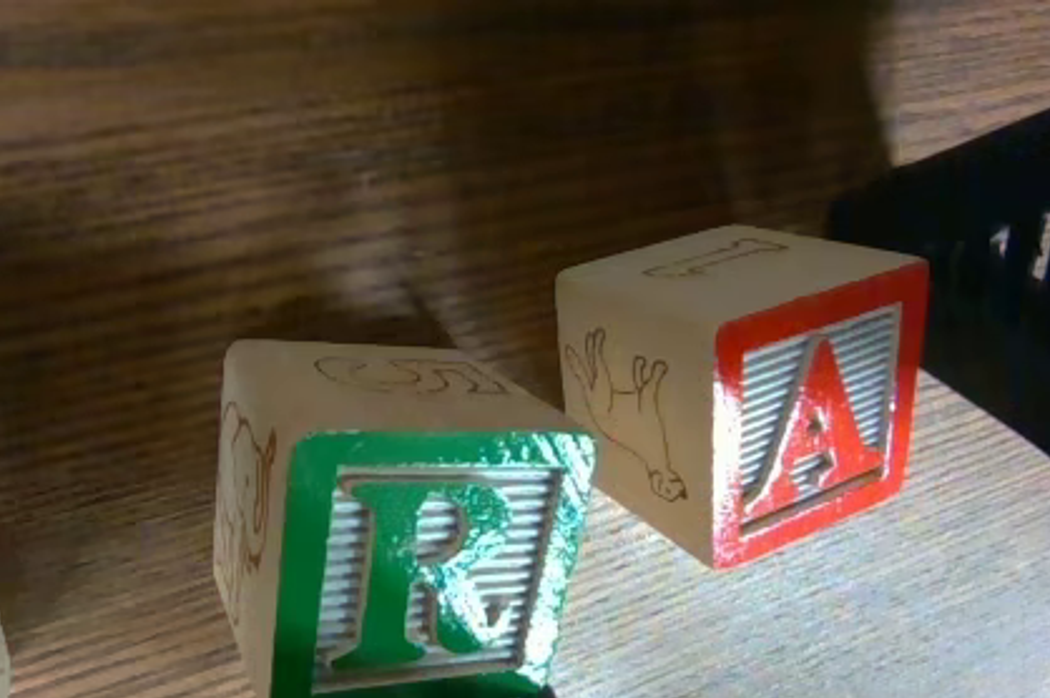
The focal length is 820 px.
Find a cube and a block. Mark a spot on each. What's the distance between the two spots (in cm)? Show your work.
Cube: pixel (739, 330), depth ~ 8.2 cm
Block: pixel (403, 475), depth ~ 7.2 cm
Offset in the image plane ~ 3.6 cm
Depth offset = 8.2 - 7.2 = 1.0 cm
Distance = sqrt(offset in the image plane**2 + depth offset**2) = sqrt(3.6**2 + 1.0**2) = 3.7 cm
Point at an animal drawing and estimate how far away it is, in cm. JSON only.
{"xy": [247, 453], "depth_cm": 8.1}
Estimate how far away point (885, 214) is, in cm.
10.8
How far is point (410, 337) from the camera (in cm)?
10.0
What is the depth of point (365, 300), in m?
0.096
